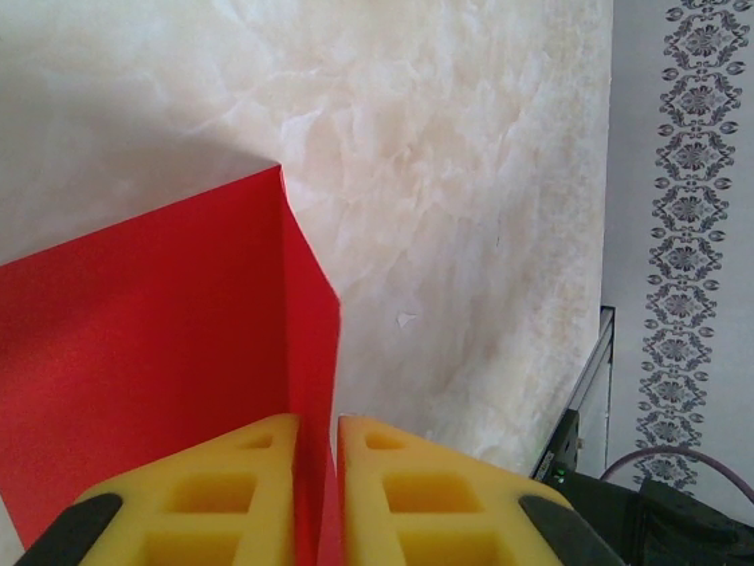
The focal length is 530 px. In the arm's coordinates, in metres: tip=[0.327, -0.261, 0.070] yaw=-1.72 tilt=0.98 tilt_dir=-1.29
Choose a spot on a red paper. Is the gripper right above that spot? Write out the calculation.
Red paper: at (146, 337)
Spot straight below the gripper: (137, 378)
Gap right in the image ≈ 0.003 m
Gap up in the image ≈ 0.009 m
Image right, in the arm's axes = (cos(yaw), sin(yaw)) = (cos(-1.72), sin(-1.72)) = (-0.149, -0.989)
Image up, in the arm's axes = (-sin(yaw), cos(yaw)) = (0.989, -0.149)
Move = gap right × image right + gap up × image up = 0.003 × (-0.149, -0.989) + 0.009 × (0.989, -0.149) = (0.008, -0.004) m
Goal = tip + move = (0.327, -0.261) + (0.008, -0.004) = (0.335, -0.265) m
Distance to move = √(0.008² + (-0.004)²) = 0.009 m
Lined up (within 0.02 m)? 0.009 < 0.02, so yes
